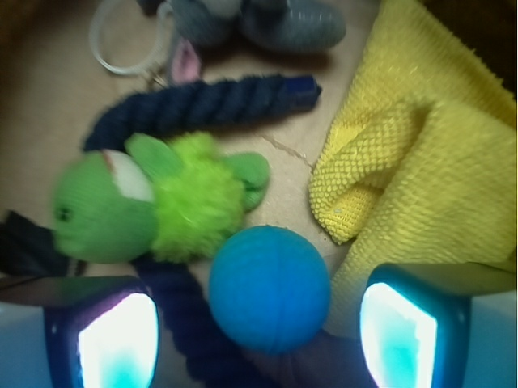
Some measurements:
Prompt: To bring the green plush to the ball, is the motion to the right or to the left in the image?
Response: right

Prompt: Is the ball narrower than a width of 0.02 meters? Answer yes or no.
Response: no

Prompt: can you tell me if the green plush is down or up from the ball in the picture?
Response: up

